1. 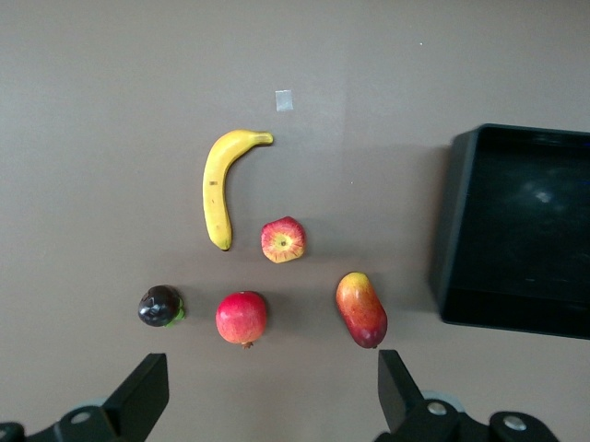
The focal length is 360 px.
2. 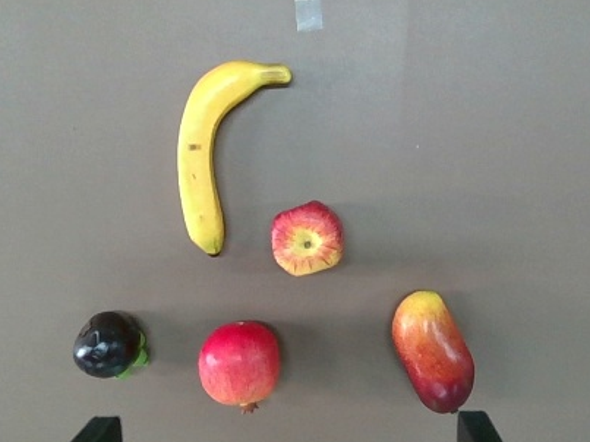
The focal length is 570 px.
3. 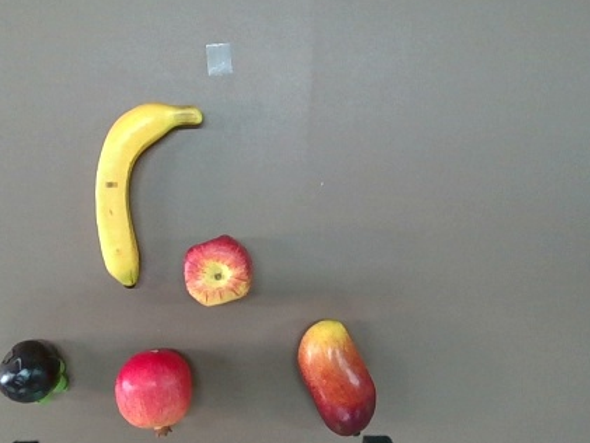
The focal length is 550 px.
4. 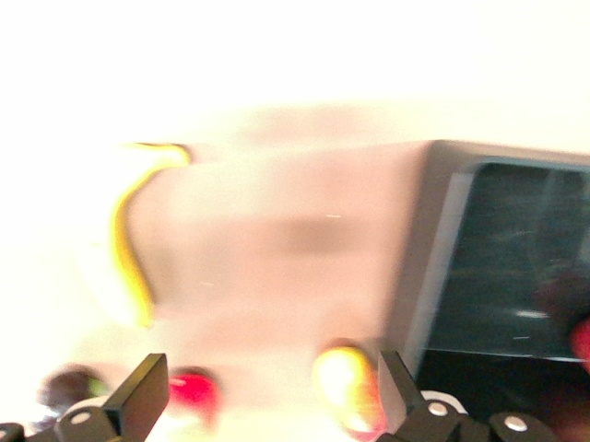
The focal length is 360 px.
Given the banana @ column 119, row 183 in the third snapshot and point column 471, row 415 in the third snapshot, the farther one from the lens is point column 471, row 415 in the third snapshot.
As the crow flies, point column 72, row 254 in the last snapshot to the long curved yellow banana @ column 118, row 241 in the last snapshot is 6.6 cm.
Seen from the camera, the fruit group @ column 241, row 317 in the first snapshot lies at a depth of 52.2 cm.
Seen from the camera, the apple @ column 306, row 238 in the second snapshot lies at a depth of 50.3 cm.
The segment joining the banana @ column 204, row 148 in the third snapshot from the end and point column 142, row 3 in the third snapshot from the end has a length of 15.1 cm.
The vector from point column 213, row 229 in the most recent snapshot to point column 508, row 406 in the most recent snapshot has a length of 32.3 cm.
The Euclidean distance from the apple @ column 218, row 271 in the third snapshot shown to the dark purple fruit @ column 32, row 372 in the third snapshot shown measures 21.4 cm.
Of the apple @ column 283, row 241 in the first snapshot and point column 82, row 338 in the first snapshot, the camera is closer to the apple @ column 283, row 241 in the first snapshot.
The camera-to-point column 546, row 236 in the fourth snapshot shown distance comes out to 32.5 cm.
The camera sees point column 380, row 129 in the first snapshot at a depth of 53.6 cm.
